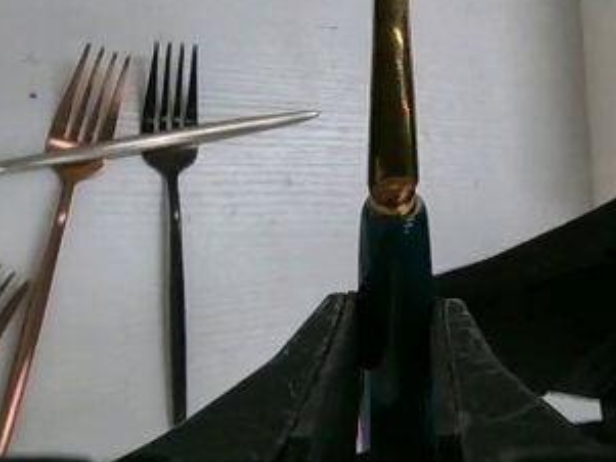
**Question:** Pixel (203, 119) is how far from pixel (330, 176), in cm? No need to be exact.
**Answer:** I'd say 7 centimetres.

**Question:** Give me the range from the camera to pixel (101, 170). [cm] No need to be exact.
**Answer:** 39 centimetres from the camera.

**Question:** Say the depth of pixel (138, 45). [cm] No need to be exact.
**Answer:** Depth: 40 centimetres.

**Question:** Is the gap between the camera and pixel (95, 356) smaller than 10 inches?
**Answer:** no

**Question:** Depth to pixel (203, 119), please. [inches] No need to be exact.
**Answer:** I'd say 16 inches.

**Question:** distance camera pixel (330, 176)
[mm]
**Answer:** Approximately 430 millimetres.

